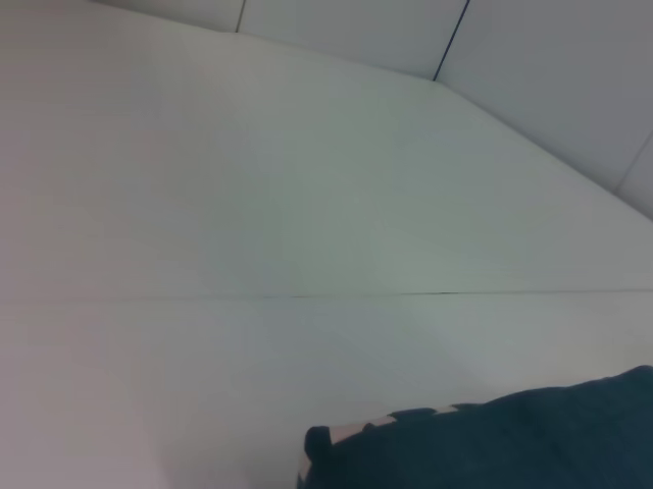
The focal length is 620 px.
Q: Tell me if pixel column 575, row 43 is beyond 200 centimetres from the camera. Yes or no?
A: No.
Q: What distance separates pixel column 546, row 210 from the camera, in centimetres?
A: The camera is 67.0 centimetres from pixel column 546, row 210.
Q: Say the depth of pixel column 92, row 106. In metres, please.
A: 0.491 metres or so.
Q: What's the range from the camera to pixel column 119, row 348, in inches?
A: Somewhere near 10.7 inches.
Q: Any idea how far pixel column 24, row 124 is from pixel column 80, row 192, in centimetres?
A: That's roughly 9.0 centimetres.
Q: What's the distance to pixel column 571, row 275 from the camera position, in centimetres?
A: Pixel column 571, row 275 sits about 53.2 centimetres away.
